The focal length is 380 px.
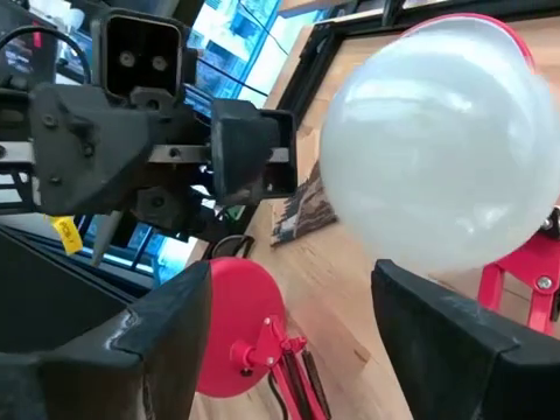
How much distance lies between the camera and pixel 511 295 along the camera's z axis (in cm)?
26.5

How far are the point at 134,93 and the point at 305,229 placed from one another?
0.312 meters

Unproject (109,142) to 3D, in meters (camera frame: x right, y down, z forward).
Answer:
(-0.068, -0.026, 0.146)

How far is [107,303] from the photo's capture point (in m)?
2.441

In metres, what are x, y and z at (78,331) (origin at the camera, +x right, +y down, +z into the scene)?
(-1.359, 0.823, 2.466)

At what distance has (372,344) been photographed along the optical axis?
0.343 metres

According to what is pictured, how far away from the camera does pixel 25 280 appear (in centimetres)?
232.0

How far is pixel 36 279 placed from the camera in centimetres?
233.1

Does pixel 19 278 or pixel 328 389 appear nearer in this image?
pixel 328 389

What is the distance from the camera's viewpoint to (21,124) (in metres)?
0.170

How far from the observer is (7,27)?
0.838 meters

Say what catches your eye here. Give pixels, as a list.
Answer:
- dome [442,152]

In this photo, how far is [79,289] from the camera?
238.8cm

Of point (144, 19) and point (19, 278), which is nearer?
point (144, 19)

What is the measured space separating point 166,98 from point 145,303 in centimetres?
17.1

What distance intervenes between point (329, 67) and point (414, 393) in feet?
1.890

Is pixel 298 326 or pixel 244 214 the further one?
pixel 244 214

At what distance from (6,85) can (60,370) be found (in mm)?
174
